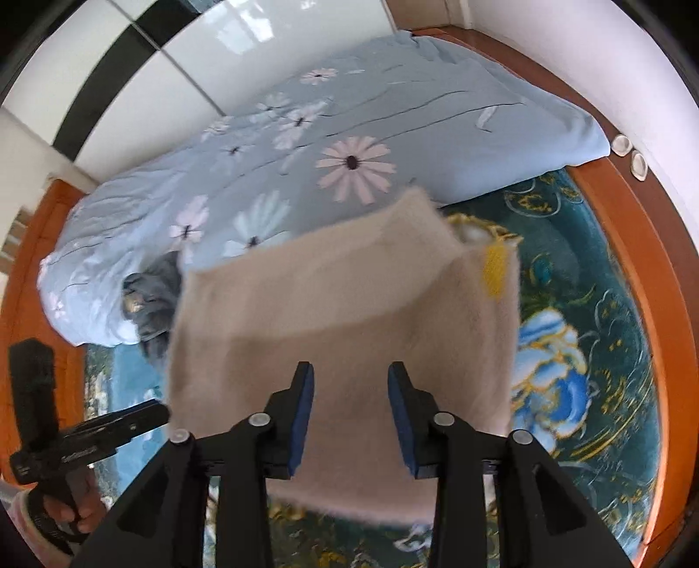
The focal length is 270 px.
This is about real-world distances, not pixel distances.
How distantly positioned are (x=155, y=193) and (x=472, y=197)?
1.020 metres

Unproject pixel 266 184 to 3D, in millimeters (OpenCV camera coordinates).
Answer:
(-161, -218, 472)

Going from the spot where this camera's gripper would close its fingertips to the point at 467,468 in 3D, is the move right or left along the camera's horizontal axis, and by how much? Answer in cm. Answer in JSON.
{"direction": "right", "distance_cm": 2.8}

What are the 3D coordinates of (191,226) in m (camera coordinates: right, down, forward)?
(-0.386, -0.172, 0.557)

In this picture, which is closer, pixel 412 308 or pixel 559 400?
pixel 412 308

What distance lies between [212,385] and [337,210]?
0.278m

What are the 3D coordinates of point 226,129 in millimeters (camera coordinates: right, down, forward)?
(-415, -562, 705)

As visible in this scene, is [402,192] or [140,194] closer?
[402,192]

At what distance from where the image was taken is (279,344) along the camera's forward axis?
0.197 metres

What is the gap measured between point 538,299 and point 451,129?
28.4cm

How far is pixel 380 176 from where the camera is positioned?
0.358 metres

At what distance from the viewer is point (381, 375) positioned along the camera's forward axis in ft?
0.507

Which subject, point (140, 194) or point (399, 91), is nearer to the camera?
point (399, 91)

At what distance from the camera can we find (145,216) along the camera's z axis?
699 mm

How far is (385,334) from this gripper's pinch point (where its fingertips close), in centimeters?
4.1

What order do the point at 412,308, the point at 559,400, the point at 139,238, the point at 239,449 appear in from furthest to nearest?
the point at 139,238 → the point at 559,400 → the point at 412,308 → the point at 239,449

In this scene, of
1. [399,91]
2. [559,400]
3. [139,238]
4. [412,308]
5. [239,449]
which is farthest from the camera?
[139,238]

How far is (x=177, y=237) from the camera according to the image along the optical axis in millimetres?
575

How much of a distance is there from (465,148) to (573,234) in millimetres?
204

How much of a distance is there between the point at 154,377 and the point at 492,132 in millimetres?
896

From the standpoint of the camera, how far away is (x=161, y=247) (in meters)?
0.602

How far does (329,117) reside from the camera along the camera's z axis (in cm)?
48.3

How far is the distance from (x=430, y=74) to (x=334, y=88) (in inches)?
9.97

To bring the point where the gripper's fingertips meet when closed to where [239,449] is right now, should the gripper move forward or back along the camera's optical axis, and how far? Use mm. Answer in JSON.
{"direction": "back", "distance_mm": 69}

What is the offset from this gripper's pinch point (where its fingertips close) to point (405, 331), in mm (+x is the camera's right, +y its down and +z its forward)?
(31, -16, 26)

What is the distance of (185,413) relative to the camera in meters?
0.204

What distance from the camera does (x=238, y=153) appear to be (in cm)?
59.0
